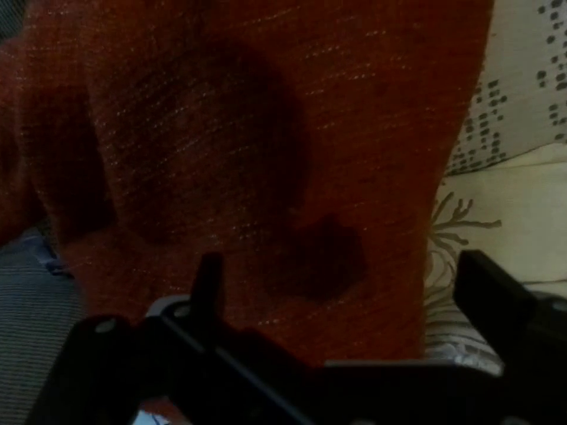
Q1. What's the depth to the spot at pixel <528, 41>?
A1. Roughly 28.9 cm.

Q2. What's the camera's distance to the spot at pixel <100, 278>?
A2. Roughly 32.2 cm.

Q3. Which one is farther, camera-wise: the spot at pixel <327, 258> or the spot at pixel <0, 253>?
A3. The spot at pixel <0, 253>.

